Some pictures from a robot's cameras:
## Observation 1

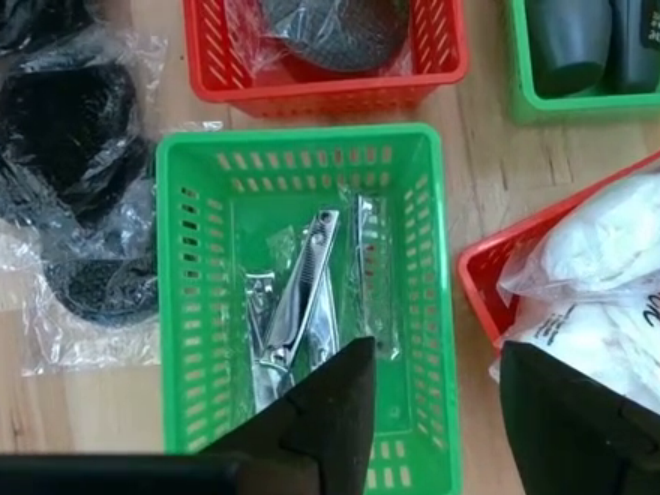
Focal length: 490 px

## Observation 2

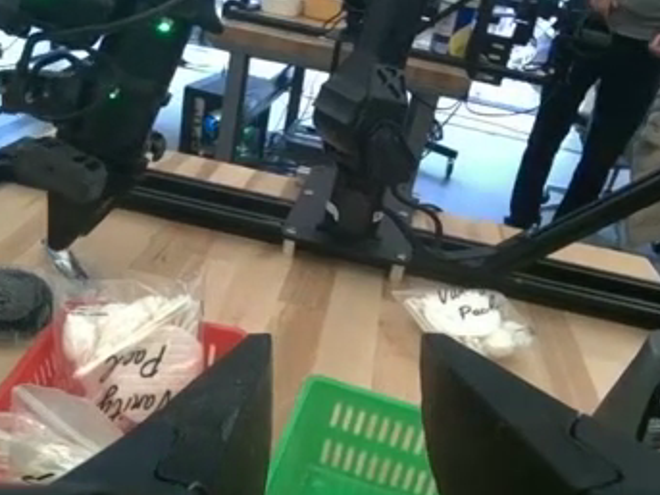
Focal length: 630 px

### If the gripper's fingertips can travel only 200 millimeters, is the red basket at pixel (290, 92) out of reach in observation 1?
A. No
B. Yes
A

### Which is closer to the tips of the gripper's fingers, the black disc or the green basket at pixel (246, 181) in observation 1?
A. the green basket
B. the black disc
A

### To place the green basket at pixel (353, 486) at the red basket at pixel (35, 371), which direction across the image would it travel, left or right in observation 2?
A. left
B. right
A

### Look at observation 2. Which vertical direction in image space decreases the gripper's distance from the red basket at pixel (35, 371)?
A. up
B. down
B

